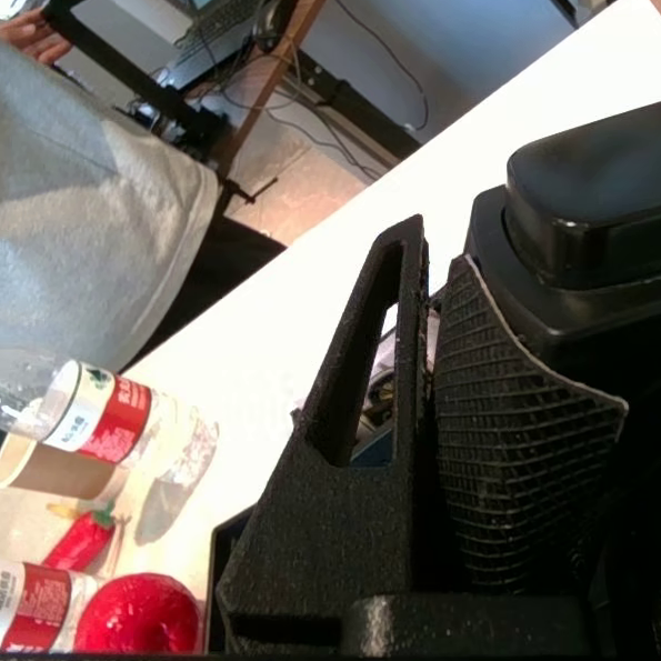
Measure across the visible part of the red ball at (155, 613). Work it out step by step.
Physical size ≈ 7.3 cm
Edges: (82, 613), (201, 613)
Size in pixels = 201 − 82 = 119 px
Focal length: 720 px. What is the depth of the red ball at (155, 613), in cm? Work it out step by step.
Distance from the camera = focal length × physical size ÷ size in pixels = 720 × 7.3 ÷ 119 = 44.2 cm
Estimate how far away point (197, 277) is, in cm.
93.3
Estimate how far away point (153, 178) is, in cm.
89.1
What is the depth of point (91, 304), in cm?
85.0
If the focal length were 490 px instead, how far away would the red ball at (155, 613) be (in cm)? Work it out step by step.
Distance from the camera = focal length × physical size ÷ size in pixels = 490 × 7.3 ÷ 119 = 30.1 cm
